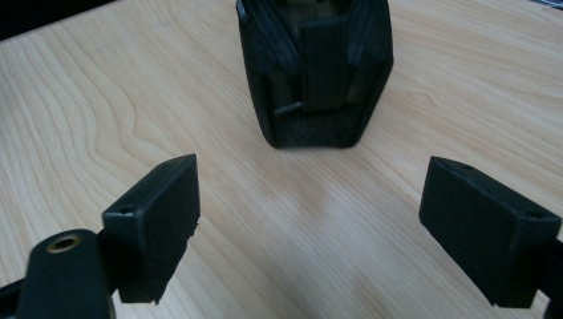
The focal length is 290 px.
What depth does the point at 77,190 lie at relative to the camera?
0.166 metres

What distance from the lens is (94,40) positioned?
0.865 ft

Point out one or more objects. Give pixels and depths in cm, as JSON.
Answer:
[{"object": "pouch", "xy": [316, 73], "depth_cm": 12.4}]

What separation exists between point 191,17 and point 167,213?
264mm

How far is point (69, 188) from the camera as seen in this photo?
0.548ft

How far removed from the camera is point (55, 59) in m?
0.248

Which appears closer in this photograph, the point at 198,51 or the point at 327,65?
the point at 327,65

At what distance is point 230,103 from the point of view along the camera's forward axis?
0.205 metres

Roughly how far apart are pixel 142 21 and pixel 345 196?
261 mm

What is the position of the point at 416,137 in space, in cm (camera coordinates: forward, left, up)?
(18.0, -8.5, 1.3)

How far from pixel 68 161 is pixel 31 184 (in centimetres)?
2.2

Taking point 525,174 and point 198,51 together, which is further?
point 198,51

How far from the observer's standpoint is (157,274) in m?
0.069

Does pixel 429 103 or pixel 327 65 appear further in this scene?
pixel 429 103

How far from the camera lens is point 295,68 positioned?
130 millimetres

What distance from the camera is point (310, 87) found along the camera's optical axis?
12.9cm

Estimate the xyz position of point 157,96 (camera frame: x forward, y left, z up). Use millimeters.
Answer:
(213, 91, 46)

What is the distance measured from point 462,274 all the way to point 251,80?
0.438 ft
